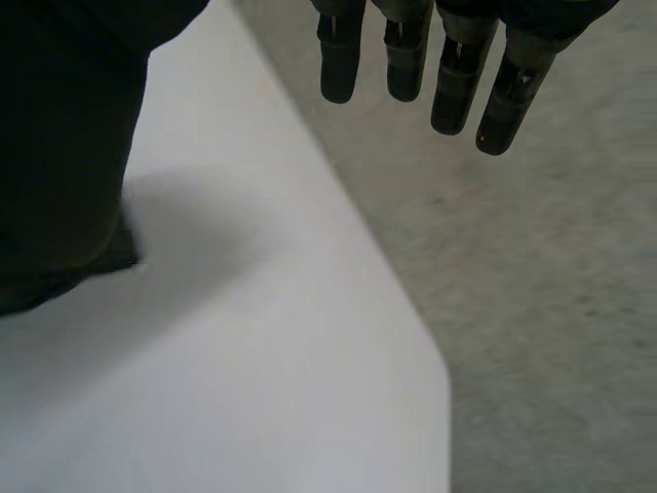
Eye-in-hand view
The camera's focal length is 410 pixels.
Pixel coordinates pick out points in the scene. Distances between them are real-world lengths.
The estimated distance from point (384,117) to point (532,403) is 474 millimeters.
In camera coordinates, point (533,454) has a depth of 633 millimeters.
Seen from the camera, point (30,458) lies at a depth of 133 millimeters.
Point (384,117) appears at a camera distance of 533 millimeters.
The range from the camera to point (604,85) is 451 millimeters.
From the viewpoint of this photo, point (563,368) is 572 millimeters away.
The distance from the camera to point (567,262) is 524 millimeters.
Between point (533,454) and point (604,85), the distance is 543 millimeters.
